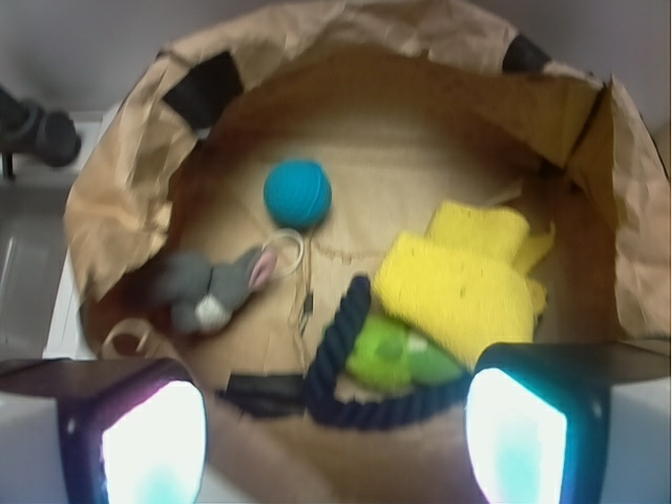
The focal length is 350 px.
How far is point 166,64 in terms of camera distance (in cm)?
14.6

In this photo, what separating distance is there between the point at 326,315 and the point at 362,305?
0.101 feet

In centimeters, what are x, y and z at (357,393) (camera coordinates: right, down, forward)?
(2.2, 7.8, 19.6)

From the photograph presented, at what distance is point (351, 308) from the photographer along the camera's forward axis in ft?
0.65

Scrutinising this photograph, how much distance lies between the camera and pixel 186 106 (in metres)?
0.16

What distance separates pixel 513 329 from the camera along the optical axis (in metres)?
0.17

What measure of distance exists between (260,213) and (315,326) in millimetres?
85

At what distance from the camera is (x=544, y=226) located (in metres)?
0.22

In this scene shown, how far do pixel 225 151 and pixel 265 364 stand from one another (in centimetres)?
15.1

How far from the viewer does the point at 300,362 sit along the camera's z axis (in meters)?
0.21

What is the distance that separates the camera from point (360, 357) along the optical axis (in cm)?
18.7

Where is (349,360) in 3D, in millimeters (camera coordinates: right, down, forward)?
(16, 57, 190)

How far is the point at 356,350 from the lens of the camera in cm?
18.9

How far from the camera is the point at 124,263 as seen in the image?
14.2cm

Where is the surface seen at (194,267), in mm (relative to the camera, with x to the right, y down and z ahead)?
(-70, 6, 194)
